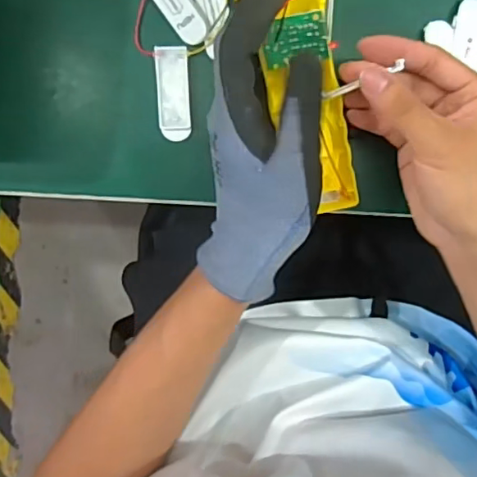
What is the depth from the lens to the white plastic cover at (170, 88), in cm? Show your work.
Opposite edges: (170, 46), (175, 142)
Physical span parallel to the image plane ≈ 6.2 cm
Apparent span = √((175 − 170)² + (142 − 46)²) = 96 px
Focal length ≈ 550 px
Depth = focal length × physical span ÷ apparent span = 550 × 6.2 ÷ 96 = 35.5 cm
